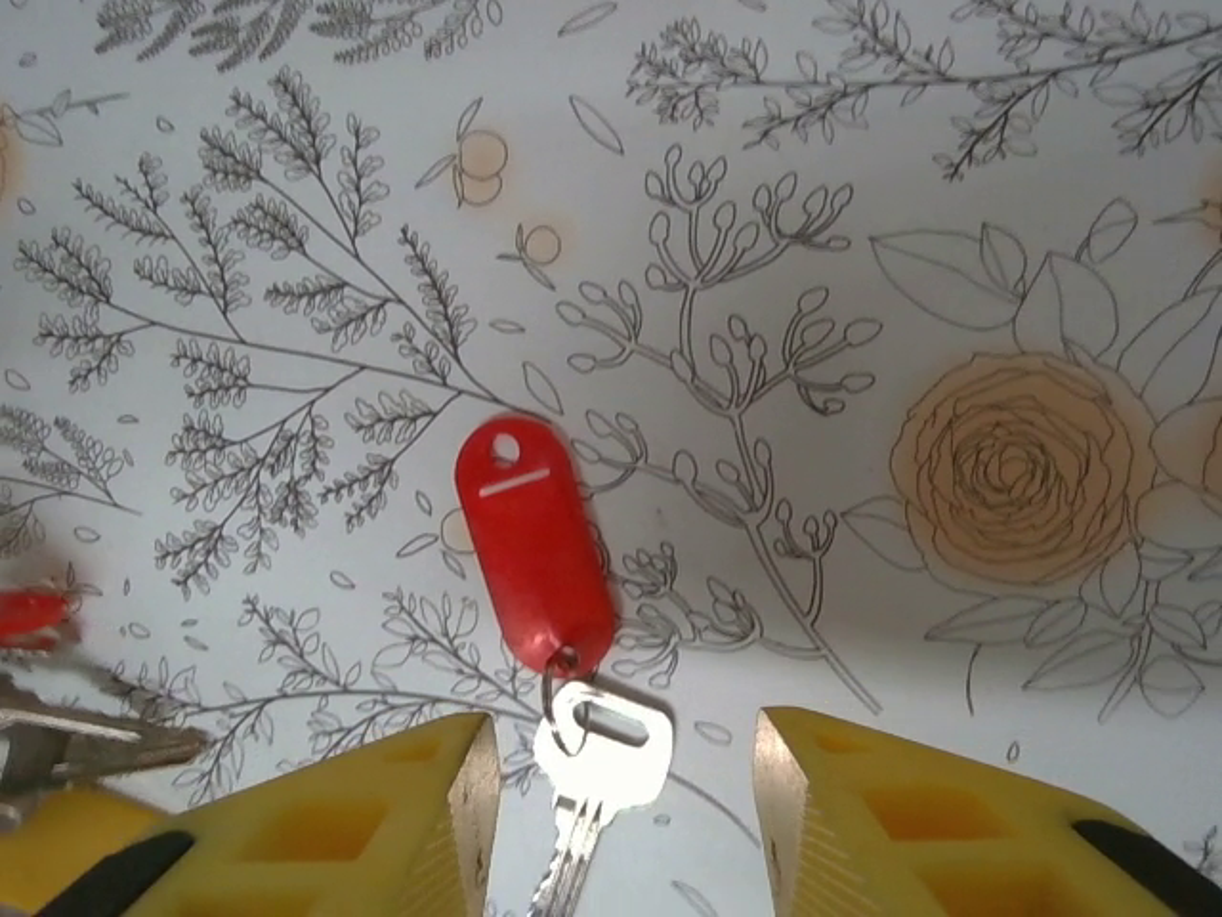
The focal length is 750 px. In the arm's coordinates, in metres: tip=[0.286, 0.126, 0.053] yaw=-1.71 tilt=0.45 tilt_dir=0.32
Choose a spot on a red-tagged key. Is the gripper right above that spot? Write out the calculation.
Red-tagged key: at (541, 553)
Going straight down, the gripper lands at: (672, 646)
Error right in the picture ≈ -0.024 m
Error up in the picture ≈ 0.017 m
Picture right, in the arm's axes = (cos(yaw), sin(yaw)) = (cos(-1.71), sin(-1.71)) = (-0.139, -0.990)
Picture up, in the arm's axes = (-sin(yaw), cos(yaw)) = (0.990, -0.139)
Move = error right · picture right + error up · picture up = -0.024 · (-0.139, -0.990) + 0.017 · (0.990, -0.139) = (0.020, 0.021) m
Target = tip + move = (0.286, 0.126) + (0.020, 0.021) = (0.306, 0.147) m
Distance to move = √(0.020² + 0.021²) = 0.029 m
Lined up (within 0.02 m)? 0.029 ≥ 0.02, so no
